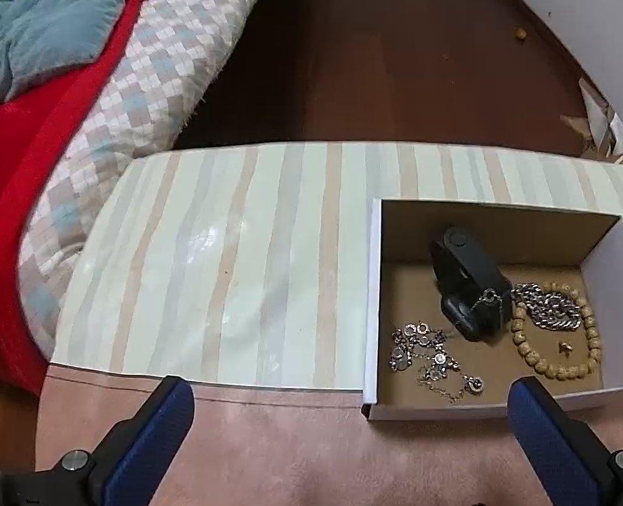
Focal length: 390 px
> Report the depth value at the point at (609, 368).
19.6cm.
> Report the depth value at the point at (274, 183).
32.7cm.
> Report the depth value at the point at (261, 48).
130.4cm.
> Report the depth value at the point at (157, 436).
8.5cm.
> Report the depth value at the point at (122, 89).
42.2cm.
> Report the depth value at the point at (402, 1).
148.0cm.
